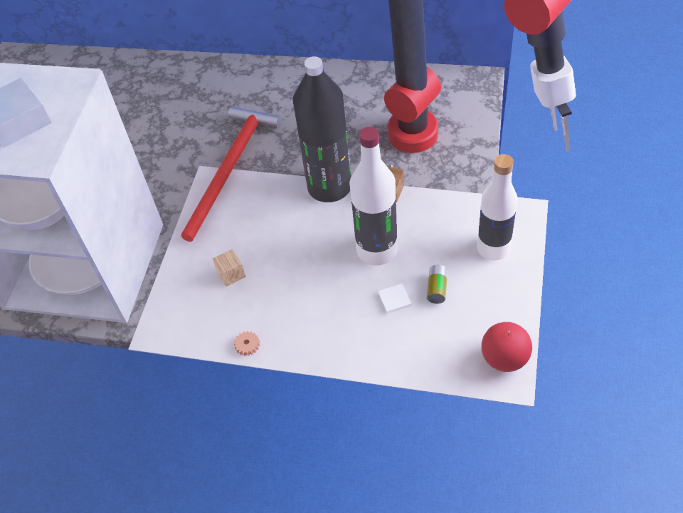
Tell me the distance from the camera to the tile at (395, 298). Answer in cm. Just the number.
147
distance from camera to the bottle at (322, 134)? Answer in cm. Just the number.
147
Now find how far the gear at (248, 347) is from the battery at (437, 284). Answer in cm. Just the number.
34
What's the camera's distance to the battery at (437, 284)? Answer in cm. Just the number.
145
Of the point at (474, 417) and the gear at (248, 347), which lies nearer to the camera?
gear at (248, 347)
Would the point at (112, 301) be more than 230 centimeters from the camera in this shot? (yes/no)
no
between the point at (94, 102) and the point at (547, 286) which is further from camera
point at (547, 286)
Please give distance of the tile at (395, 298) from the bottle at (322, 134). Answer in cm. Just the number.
31
